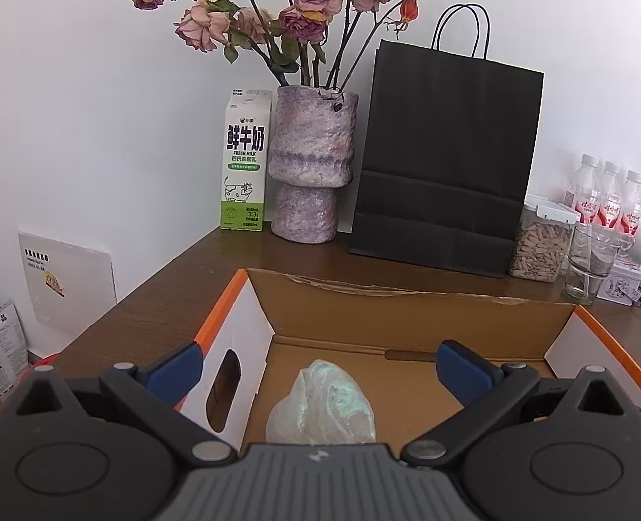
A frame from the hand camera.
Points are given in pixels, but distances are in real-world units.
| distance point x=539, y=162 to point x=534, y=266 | 19.8 centimeters |
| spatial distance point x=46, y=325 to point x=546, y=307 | 134.5 centimeters |
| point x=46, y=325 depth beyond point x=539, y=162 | 41.5 centimeters |
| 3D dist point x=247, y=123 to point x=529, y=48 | 51.3 centimeters |
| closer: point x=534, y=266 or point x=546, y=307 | Point x=546, y=307 |
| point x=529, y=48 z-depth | 49.5 centimeters |
